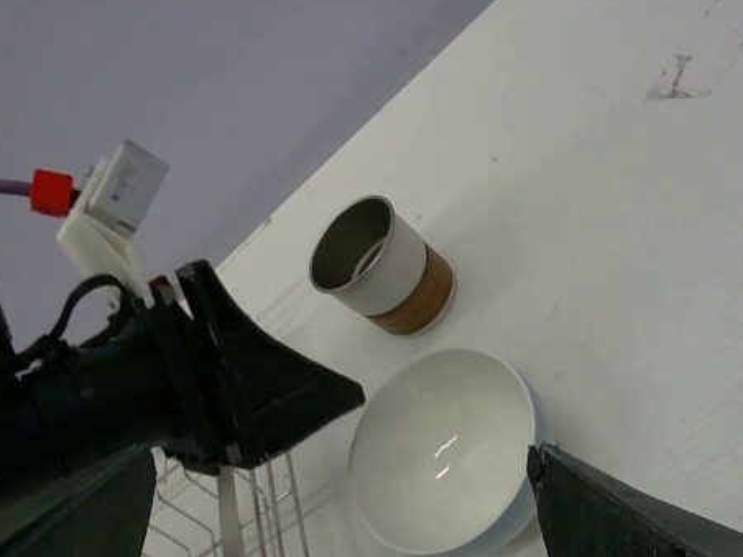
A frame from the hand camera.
The white bowl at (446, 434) — how far ahead of the fingertips along the approach axis? Answer in centimetres.
Answer: 14.2 cm.
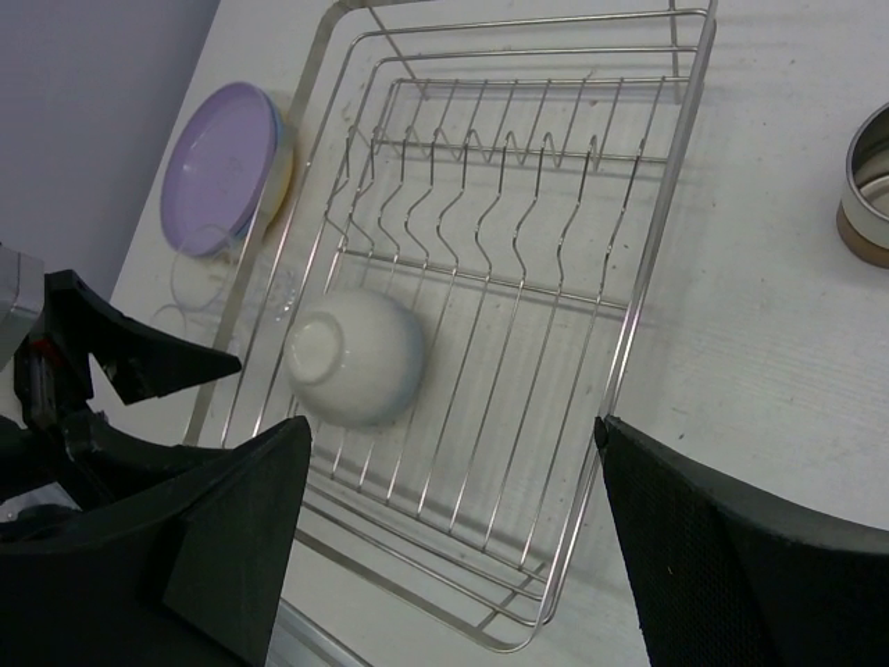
The white bowl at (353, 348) — how far ahead of the fingertips along the approach axis? Answer in centimetres.
Answer: 17.1 cm.
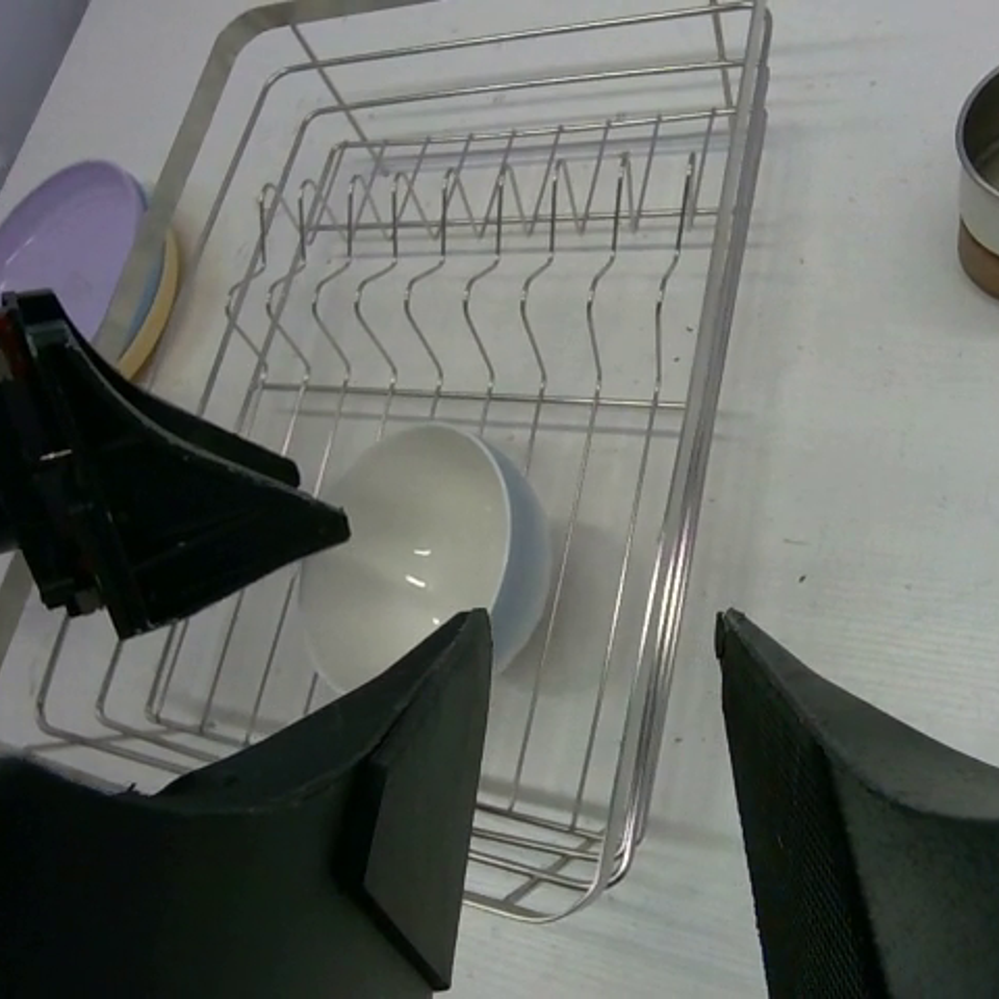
The white bowl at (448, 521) — how far ahead of the fingertips along the approach axis? Answer in centimetres.
Answer: 14.8 cm.
